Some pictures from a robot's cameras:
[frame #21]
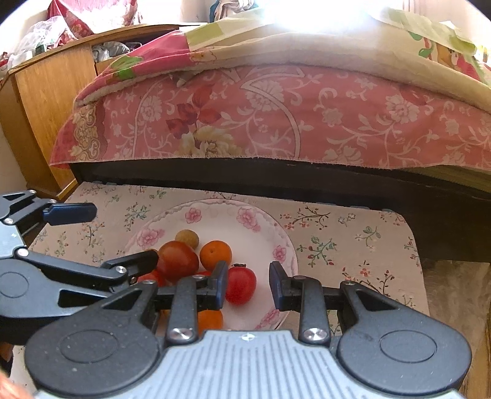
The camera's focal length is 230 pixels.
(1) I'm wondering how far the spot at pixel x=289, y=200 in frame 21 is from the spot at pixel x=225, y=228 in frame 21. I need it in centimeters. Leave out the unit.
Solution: 9.5
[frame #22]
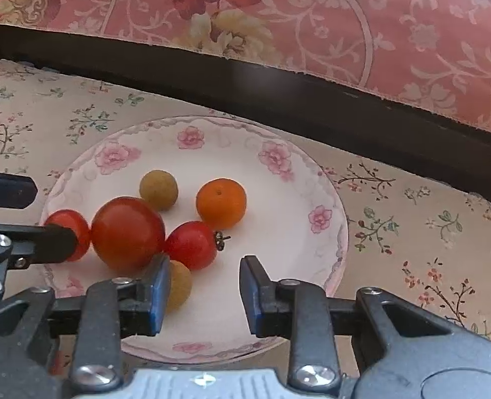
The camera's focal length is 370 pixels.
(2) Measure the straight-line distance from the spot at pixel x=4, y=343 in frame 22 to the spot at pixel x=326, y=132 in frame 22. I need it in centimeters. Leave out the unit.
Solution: 29.6
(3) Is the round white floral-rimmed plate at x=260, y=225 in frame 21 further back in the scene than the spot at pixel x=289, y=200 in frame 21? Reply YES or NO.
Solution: NO.
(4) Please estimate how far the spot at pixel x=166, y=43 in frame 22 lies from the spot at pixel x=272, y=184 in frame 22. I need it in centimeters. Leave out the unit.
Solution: 16.5
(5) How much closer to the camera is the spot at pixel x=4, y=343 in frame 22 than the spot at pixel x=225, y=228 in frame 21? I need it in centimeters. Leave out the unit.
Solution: 20.4
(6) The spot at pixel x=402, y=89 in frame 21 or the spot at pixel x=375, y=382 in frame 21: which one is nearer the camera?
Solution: spot at pixel x=375, y=382 in frame 21
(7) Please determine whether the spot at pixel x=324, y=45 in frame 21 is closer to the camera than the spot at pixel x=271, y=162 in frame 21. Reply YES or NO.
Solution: YES.
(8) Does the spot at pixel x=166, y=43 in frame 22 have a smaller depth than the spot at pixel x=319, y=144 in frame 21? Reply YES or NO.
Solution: NO.
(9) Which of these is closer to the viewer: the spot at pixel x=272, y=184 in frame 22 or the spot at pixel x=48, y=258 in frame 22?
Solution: spot at pixel x=48, y=258 in frame 22
